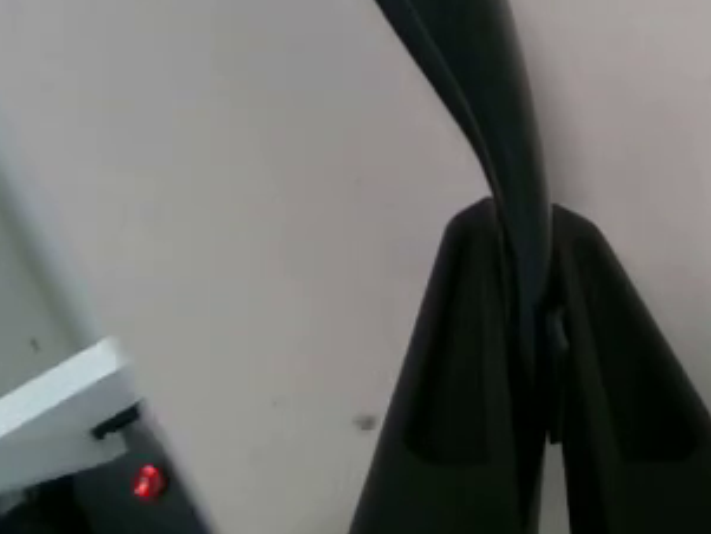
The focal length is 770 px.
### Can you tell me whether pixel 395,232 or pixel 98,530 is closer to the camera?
pixel 395,232

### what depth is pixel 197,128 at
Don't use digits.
one hundred forty millimetres

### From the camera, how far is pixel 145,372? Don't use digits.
one hundred thirty-six millimetres

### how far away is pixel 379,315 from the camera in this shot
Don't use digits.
one hundred thirty-four millimetres

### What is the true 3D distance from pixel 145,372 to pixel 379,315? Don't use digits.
forty millimetres

